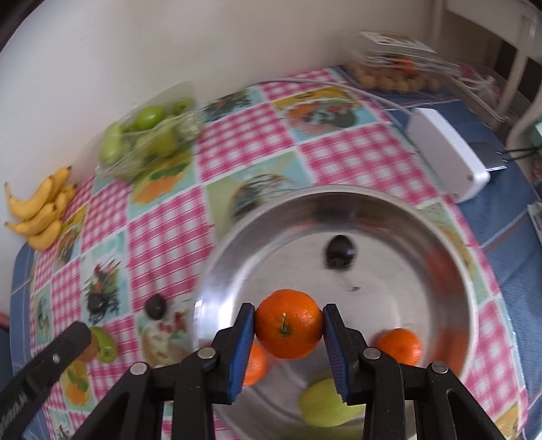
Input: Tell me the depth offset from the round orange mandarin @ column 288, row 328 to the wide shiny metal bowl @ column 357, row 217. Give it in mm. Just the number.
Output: 101
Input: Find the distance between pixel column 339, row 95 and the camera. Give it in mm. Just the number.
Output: 311
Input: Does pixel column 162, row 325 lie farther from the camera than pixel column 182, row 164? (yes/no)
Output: No
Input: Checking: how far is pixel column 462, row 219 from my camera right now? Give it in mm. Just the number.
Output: 185
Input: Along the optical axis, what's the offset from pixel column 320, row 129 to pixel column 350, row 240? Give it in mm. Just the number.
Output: -92
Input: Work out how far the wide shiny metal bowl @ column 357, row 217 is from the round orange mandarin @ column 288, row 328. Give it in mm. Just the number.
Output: 134
